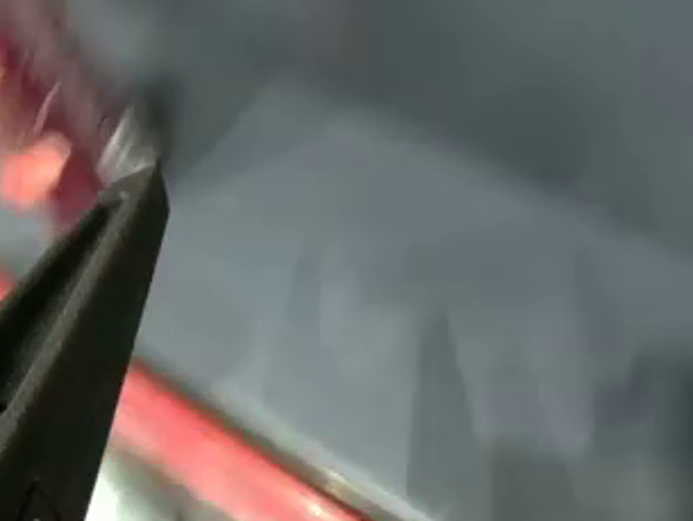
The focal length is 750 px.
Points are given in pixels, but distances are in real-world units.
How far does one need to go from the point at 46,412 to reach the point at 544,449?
0.215m

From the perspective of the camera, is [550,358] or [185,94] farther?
[185,94]

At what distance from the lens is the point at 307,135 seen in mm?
341

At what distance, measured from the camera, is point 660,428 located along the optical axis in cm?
26.1

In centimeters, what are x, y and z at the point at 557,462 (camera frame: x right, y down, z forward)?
(7.5, 7.2, 26.2)

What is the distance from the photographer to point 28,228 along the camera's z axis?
36.0cm

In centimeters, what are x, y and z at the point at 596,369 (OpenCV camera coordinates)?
(9.4, 4.1, 27.4)

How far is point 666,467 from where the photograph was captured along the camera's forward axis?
0.255m

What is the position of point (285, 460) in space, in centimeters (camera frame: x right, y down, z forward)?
(-2.2, 7.3, 28.0)

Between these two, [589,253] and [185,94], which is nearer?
[589,253]

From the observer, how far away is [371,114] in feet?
1.118

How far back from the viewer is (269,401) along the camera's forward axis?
28.9 centimetres

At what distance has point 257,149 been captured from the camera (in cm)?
34.2

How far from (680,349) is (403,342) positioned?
0.343ft

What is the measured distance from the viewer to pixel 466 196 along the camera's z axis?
12.37 inches

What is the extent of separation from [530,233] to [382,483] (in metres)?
0.115

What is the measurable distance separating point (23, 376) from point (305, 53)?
298mm

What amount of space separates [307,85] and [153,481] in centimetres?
18.7

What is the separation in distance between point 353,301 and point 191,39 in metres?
0.171

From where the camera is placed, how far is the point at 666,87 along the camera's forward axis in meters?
0.320
